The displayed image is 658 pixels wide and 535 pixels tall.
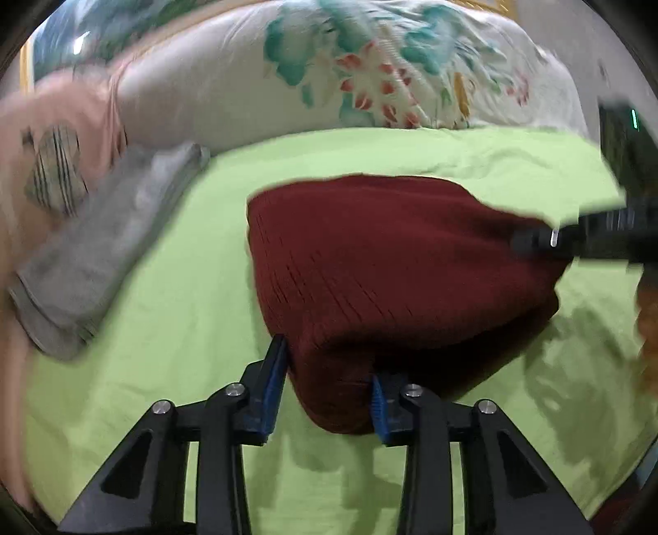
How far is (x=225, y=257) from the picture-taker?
0.271 m

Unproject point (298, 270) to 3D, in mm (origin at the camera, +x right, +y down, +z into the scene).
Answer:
(-13, -3, 129)

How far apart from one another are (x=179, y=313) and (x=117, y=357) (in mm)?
86

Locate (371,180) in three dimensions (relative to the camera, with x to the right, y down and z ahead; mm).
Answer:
(51, -105, 259)

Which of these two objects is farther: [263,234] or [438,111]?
[438,111]

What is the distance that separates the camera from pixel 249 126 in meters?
0.477

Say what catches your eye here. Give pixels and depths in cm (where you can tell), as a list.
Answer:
- floral pillow (329, 74): 41.3 cm
- dark red knitted sweater (391, 264): 12.0 cm
- green bedsheet (165, 309): 22.4 cm
- folded grey garment (103, 255)

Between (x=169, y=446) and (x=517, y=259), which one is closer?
(x=169, y=446)

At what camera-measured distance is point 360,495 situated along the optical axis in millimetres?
97

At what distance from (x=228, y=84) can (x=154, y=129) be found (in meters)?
0.214

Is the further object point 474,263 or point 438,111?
point 438,111

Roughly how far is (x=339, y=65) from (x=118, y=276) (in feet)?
1.827

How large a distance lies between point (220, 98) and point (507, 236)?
576mm

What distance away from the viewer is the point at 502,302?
0.365 feet

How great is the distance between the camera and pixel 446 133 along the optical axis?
460 mm

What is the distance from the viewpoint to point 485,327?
0.109 m

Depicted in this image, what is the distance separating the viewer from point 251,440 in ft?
0.205

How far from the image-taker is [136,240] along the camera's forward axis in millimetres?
303
